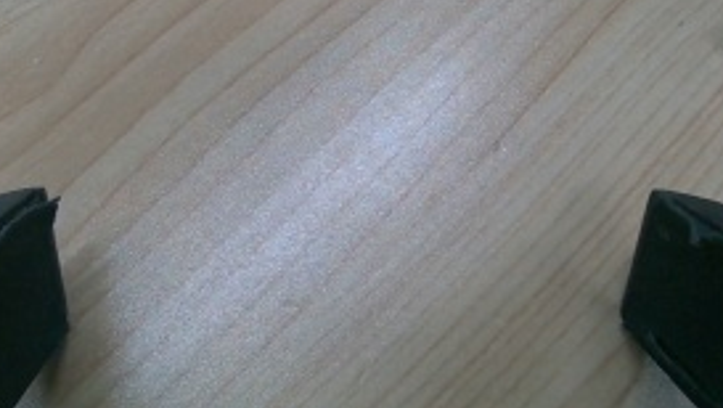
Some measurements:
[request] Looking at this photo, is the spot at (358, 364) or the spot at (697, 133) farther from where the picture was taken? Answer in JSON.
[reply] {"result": "spot at (697, 133)"}
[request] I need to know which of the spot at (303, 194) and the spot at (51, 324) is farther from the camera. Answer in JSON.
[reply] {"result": "spot at (303, 194)"}
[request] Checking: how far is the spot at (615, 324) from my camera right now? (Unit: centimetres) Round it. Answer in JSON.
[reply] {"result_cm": 10}
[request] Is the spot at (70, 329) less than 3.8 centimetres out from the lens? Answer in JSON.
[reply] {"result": false}
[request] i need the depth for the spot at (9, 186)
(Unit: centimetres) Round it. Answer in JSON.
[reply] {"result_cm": 10}
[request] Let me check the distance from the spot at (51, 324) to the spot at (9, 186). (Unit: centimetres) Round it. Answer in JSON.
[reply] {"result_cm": 3}
